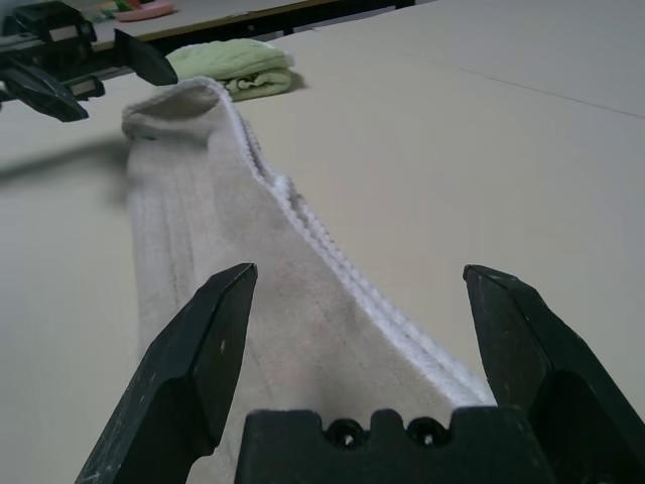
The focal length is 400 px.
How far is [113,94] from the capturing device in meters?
0.524

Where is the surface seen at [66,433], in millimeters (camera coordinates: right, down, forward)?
(-99, 74, 156)

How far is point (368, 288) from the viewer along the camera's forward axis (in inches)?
8.03

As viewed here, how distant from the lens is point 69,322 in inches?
7.98

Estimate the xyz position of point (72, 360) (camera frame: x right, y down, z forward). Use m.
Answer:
(-0.114, 0.053, 0.184)

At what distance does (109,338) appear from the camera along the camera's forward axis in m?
0.193

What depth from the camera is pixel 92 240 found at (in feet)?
0.852

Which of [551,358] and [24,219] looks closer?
[551,358]

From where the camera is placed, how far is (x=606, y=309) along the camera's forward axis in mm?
187

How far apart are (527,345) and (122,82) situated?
0.645m

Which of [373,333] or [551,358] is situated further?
[373,333]

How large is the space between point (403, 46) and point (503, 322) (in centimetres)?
64.5

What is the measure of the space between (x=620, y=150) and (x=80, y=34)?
43.3 centimetres

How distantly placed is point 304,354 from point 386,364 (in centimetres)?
3.5

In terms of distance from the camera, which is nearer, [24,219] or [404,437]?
[404,437]

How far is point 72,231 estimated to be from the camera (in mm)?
270

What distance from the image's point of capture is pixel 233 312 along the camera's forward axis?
106mm

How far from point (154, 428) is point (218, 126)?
0.331 meters

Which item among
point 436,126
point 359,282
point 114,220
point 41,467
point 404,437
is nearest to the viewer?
point 404,437

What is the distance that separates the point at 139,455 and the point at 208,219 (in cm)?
20.6

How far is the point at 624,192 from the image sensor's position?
0.265 meters

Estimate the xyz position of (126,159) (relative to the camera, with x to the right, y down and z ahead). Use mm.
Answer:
(-173, -78, 357)

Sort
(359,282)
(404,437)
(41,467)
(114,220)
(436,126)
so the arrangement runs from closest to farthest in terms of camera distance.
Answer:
1. (404,437)
2. (41,467)
3. (359,282)
4. (114,220)
5. (436,126)
